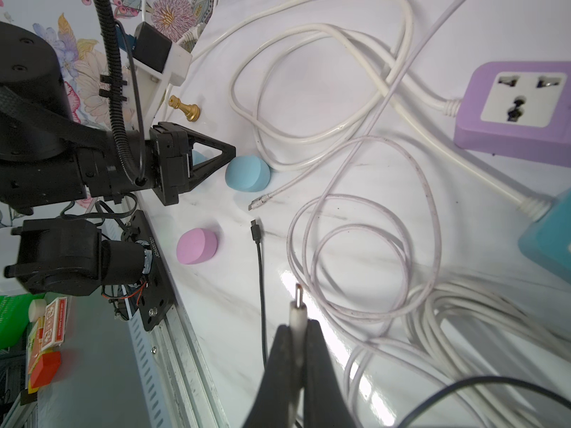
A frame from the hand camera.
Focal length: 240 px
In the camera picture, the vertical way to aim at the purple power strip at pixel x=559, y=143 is up.
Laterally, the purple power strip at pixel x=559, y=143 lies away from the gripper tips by 0.156 m right.
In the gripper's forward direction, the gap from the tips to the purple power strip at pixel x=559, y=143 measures 0.078 m.
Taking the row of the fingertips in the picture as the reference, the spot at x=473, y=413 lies below it.
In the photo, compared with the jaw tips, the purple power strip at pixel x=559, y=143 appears higher.
